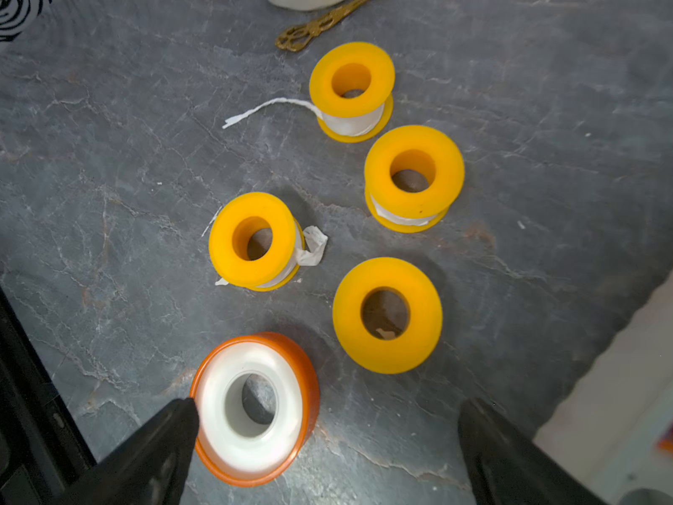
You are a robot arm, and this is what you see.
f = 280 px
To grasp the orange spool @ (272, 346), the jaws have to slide left.
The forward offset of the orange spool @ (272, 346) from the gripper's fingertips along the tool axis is 0.058 m.
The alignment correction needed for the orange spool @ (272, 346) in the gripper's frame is 0.032 m to the left and 0.028 m down.
